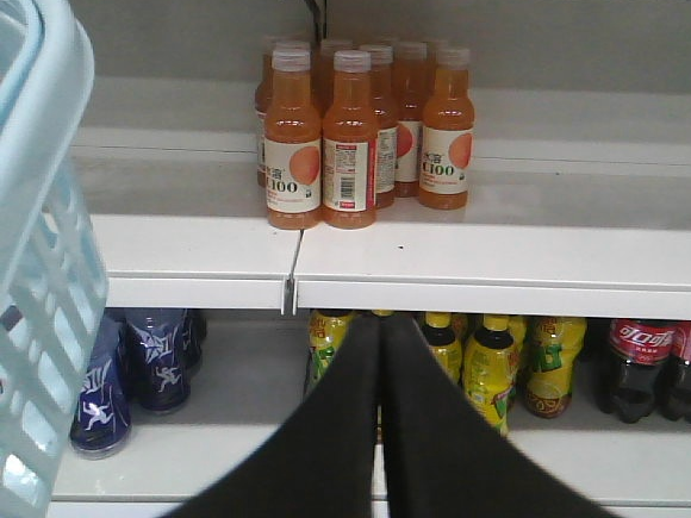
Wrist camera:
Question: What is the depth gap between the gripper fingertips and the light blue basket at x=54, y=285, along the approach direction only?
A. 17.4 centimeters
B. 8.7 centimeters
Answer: B.

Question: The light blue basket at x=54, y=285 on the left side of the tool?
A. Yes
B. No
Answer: A.

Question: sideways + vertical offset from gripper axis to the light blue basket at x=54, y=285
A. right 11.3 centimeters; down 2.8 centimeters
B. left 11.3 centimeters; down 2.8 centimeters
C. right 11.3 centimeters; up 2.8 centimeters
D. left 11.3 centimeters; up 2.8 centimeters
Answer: B.

